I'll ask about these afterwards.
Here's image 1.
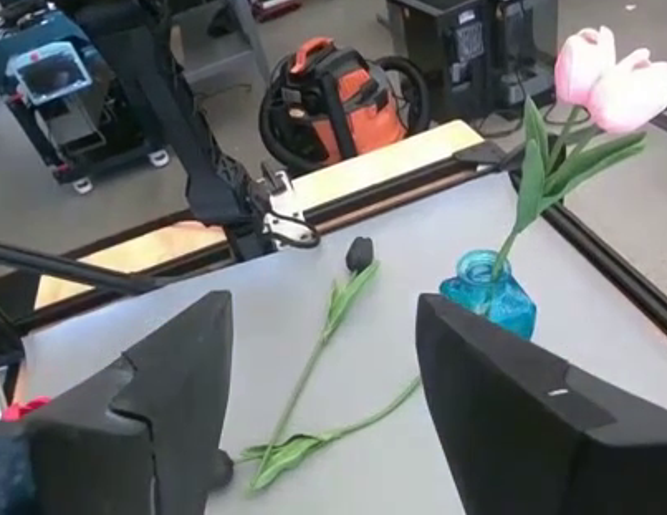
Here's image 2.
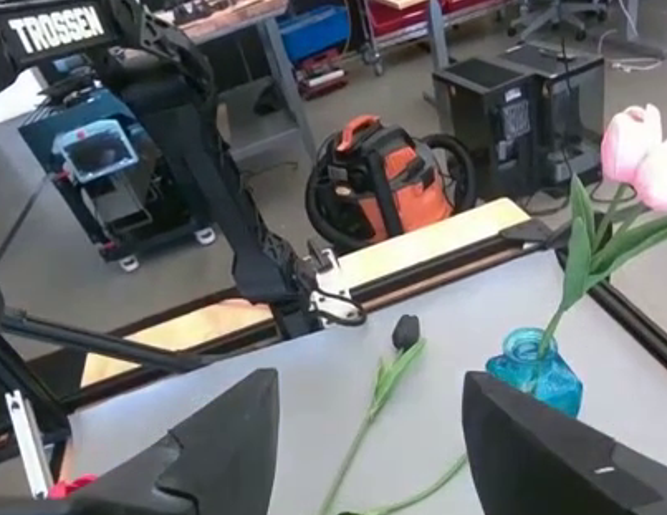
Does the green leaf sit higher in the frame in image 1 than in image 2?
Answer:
yes
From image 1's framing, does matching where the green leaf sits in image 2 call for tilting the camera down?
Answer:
no
